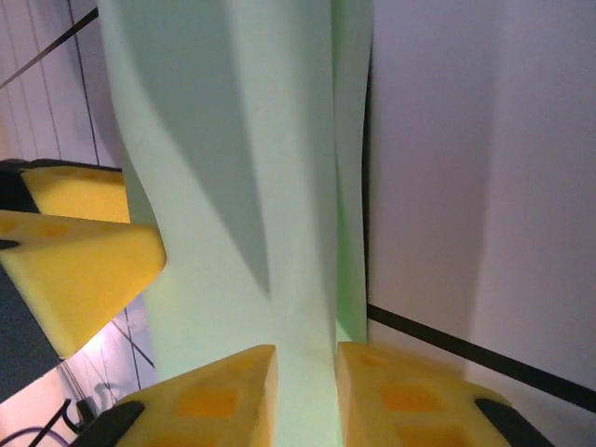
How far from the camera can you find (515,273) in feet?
0.210

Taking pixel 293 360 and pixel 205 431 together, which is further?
pixel 293 360

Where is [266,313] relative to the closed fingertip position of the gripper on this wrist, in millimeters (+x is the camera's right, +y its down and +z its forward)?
(-12, -8, 20)

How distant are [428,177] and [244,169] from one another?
0.052 m

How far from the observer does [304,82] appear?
0.267 feet

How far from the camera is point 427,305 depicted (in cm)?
7.8

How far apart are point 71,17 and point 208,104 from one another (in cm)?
16.1

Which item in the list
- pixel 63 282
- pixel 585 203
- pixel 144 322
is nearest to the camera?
pixel 585 203

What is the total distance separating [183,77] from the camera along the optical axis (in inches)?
4.60

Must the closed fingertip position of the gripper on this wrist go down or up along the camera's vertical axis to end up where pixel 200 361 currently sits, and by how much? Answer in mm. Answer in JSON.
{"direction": "down", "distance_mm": 24}

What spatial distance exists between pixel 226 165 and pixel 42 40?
0.808 feet

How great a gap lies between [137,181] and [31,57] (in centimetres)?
24.6

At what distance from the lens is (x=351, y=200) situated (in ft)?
0.275

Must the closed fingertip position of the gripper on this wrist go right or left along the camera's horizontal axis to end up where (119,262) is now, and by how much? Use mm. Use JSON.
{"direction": "left", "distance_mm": 55}

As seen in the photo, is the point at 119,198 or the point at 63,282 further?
the point at 119,198

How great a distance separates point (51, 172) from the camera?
14.7cm

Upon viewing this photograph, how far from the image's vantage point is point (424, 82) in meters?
0.068

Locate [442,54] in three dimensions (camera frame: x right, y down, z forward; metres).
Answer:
(0.026, -0.031, 0.065)

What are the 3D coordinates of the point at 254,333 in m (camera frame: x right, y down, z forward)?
(-0.014, 0.035, 0.122)

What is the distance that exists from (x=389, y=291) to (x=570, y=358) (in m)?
0.035

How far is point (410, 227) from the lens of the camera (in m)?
0.077

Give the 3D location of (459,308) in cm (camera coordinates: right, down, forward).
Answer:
(3.2, 1.6, 7.3)

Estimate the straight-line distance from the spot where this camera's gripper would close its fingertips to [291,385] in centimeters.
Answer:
2.6

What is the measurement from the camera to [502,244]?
0.065m

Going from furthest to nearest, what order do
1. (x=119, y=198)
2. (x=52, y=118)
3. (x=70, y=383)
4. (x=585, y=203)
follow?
(x=70, y=383) → (x=52, y=118) → (x=119, y=198) → (x=585, y=203)

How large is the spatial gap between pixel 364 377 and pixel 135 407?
0.042 meters

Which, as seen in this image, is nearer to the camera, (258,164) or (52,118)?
(258,164)
